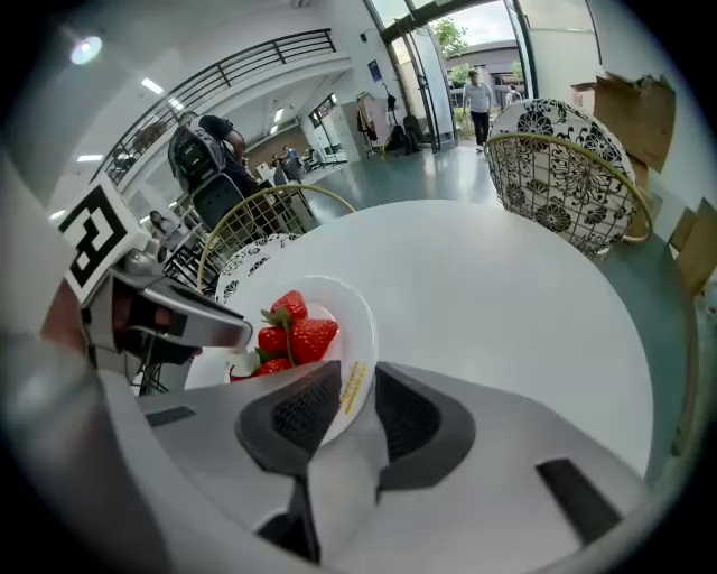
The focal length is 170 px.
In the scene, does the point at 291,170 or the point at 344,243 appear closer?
the point at 344,243

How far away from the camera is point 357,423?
92 millimetres

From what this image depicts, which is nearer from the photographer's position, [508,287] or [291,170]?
[508,287]

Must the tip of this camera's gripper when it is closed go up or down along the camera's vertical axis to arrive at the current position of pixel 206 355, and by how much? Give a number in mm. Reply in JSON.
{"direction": "down", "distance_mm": 47}

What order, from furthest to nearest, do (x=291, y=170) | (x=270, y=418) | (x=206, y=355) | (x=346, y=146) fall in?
1. (x=346, y=146)
2. (x=291, y=170)
3. (x=206, y=355)
4. (x=270, y=418)

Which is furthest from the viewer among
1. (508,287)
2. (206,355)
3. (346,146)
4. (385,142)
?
(346,146)

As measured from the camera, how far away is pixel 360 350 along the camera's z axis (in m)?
0.122

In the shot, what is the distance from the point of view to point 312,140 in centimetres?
365.8

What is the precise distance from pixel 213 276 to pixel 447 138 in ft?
14.470

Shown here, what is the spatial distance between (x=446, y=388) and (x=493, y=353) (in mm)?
53

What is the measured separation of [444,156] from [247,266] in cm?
324.6

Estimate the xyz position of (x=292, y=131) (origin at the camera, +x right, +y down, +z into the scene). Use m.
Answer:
(-1.643, -3.871, 3.348)

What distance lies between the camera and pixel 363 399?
0.320 feet

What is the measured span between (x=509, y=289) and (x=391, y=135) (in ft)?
12.965

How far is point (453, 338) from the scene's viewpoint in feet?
0.351

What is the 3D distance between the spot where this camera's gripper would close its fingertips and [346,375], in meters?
0.014

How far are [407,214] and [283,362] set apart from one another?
0.741 feet

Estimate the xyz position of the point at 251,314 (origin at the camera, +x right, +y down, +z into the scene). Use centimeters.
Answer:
(-13.5, 4.1, 19.6)

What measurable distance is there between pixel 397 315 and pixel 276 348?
0.101 m

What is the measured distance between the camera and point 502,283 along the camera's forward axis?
0.116m

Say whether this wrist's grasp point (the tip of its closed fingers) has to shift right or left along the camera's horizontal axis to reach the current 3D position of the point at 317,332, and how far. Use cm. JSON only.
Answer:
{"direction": "left", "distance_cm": 2.5}

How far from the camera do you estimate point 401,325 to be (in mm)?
128

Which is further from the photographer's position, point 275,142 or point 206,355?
point 275,142

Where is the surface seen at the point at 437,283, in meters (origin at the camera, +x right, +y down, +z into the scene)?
(0.070, 0.000, 0.140)

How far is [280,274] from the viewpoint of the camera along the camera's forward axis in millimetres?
234

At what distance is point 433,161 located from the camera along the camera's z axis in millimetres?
2245

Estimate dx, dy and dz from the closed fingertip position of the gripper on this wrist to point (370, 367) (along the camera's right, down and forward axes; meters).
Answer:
(0.016, 0.006, 0.004)
